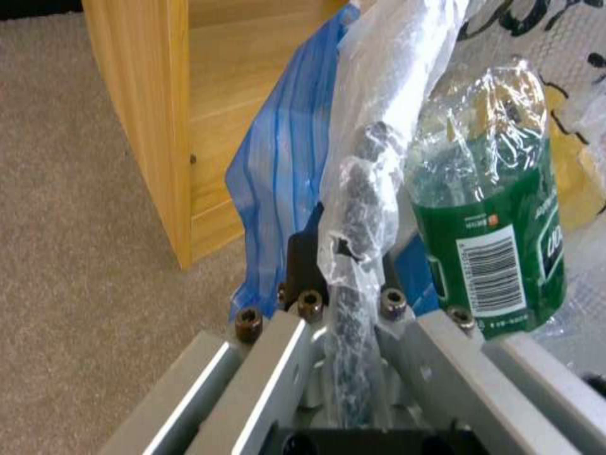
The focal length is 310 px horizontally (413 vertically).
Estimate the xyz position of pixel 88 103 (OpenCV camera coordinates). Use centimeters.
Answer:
(-37.2, -16.0, 53.2)

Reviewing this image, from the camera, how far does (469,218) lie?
0.13 meters

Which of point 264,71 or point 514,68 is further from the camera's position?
point 264,71

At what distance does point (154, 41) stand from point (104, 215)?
0.874ft

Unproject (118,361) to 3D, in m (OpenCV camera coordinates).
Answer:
(-0.226, 0.124, 0.375)

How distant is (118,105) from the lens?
1.655 feet

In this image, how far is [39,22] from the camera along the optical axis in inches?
22.65

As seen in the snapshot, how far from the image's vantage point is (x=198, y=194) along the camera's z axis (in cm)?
39.7

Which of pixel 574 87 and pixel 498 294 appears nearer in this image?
pixel 498 294

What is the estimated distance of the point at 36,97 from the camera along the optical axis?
19.95 inches

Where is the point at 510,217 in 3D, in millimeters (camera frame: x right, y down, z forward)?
(86, -3, 127)

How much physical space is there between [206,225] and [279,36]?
1.151ft

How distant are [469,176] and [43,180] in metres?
0.56

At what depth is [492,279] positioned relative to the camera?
5.26 inches

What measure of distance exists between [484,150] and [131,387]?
0.41 metres

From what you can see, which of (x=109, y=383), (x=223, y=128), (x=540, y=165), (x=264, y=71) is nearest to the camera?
(x=540, y=165)

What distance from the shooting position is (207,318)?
0.43 metres

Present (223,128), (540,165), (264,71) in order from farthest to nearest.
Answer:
(264,71), (223,128), (540,165)

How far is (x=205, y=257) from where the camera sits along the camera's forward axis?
46.6 centimetres

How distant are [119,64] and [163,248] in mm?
197

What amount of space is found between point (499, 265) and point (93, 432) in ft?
1.35

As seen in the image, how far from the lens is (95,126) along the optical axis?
51.5 cm

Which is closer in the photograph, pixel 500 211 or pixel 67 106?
pixel 500 211
